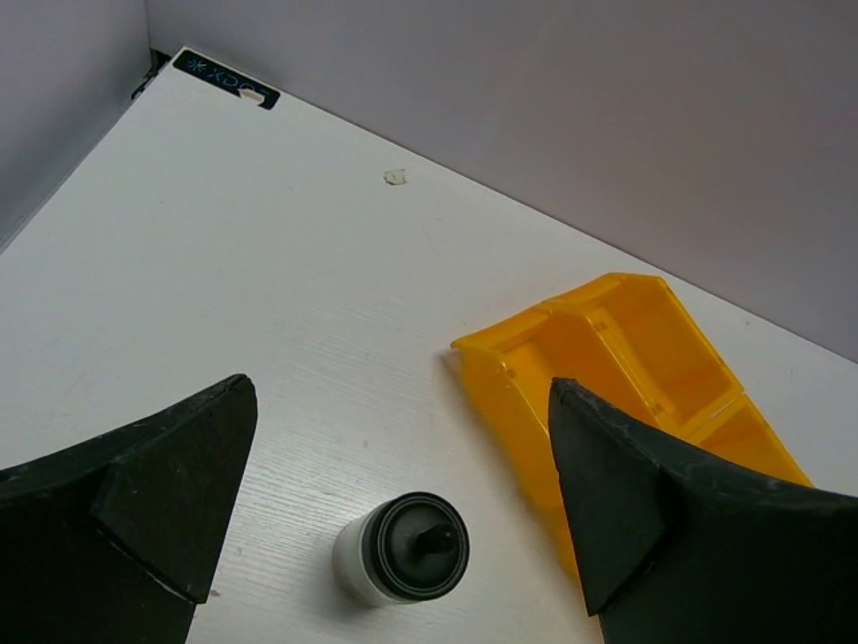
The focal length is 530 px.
Is the black-lidded jar within a radius of 10 centimetres around the gripper fingertips? Yes or no? -> no
